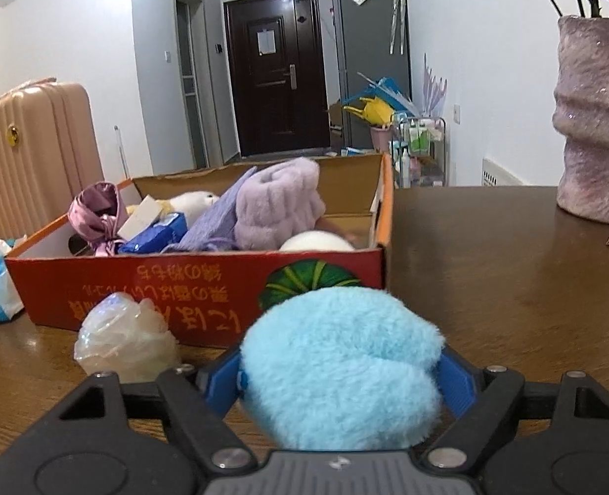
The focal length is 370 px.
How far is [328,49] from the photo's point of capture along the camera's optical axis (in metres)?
4.00

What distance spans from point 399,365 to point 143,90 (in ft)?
9.35

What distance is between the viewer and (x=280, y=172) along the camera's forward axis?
0.27m

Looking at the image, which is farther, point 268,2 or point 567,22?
point 268,2

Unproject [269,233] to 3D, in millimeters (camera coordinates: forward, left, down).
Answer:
(245, 24, -9)

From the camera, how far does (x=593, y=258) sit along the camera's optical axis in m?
0.26

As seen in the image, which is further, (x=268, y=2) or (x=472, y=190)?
(x=268, y=2)

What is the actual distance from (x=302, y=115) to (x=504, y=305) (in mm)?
4514

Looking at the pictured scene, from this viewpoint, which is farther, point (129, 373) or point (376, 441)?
point (129, 373)

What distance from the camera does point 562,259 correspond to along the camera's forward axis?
270 millimetres

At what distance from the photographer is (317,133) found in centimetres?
449.8

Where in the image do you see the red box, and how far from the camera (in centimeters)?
(202, 288), 20.4 centimeters

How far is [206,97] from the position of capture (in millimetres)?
3598

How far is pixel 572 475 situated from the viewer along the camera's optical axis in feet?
0.13

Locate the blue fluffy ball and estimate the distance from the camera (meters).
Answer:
(340, 372), 0.108 meters

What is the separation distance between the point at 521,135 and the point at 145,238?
1066mm

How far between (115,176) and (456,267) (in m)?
2.89

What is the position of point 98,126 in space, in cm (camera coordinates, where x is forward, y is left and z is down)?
(242.9, 161.8, -93.9)

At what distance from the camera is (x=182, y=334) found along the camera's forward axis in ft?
0.75
